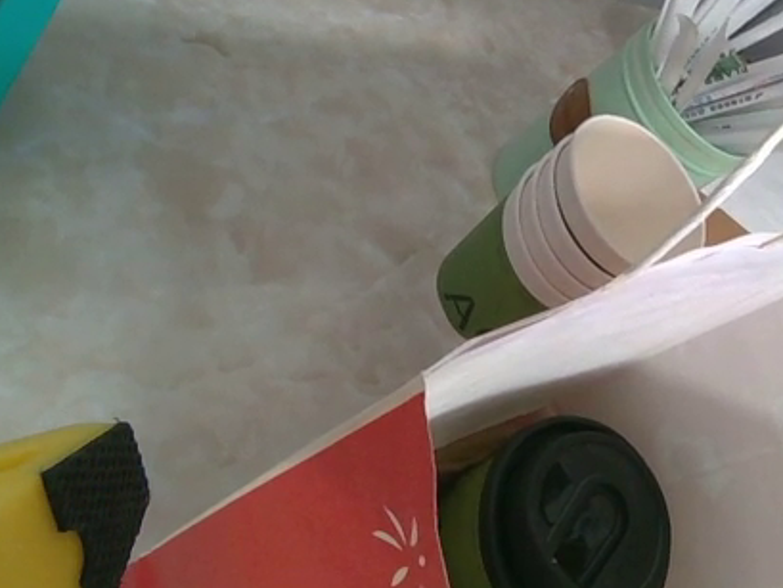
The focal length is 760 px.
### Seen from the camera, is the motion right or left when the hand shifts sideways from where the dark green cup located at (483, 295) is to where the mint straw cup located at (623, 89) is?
right

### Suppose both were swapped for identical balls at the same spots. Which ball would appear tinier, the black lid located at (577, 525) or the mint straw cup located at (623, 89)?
the mint straw cup

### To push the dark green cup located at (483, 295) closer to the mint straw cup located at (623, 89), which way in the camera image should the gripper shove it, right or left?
right

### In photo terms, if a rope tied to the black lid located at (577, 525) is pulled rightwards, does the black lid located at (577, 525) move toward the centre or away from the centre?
away from the centre

